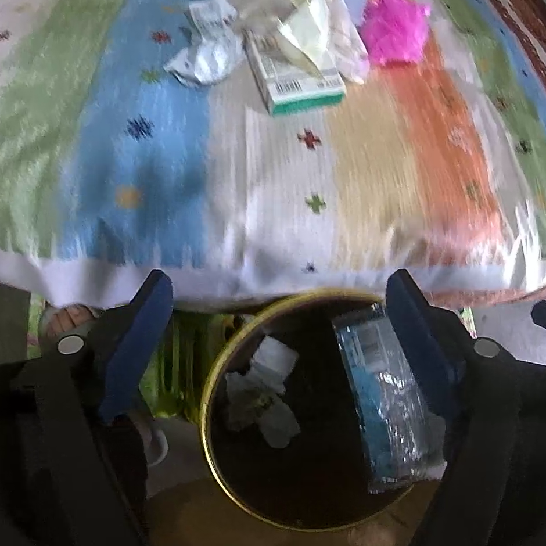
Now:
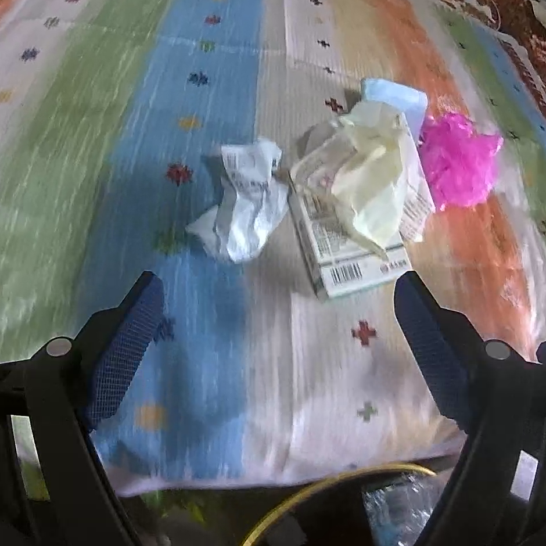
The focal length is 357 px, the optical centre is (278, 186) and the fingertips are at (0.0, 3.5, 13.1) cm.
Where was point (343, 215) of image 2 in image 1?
[284, 47]
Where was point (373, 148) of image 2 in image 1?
out of view
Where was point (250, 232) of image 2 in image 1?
[211, 59]
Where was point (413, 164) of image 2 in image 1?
[345, 19]
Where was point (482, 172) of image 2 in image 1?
[413, 30]
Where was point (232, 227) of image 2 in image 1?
[198, 57]
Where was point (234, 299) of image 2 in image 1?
[201, 111]
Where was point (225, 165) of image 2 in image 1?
[192, 16]
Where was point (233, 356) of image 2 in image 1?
[198, 149]
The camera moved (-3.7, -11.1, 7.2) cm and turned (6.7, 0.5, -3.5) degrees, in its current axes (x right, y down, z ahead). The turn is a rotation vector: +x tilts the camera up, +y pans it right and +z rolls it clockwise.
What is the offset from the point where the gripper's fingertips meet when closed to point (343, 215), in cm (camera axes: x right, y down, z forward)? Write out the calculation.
In image 1: (284, 47)
Lens distortion: too large to triangulate
Depth ~ 22.1 cm
Right of the camera = (x - centre x) * depth / focal length = (343 - 278) * 22.1 / 357 = 4.0 cm
Down from the camera = (y - centre y) * depth / focal length = (215 - 186) * 22.1 / 357 = 1.8 cm
From the fingertips = (right, down, depth) - fingertips = (4.0, 1.8, 22.1) - (0.0, 3.5, 13.1) = (4.0, -1.7, 9.0) cm
Would the fingertips close on that exact spot? no
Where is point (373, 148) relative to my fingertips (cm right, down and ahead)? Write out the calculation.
In image 1: out of view, so can't triangulate
Depth ~ 22.2 cm
Right of the camera ~ 6.0 cm
Down from the camera ~ -2.5 cm
From the fingertips = (right, down, depth) - fingertips = (6.0, -2.5, 22.2) - (0.0, 3.5, 13.1) = (6.0, -6.0, 9.1) cm
Would the fingertips close on that exact spot? no
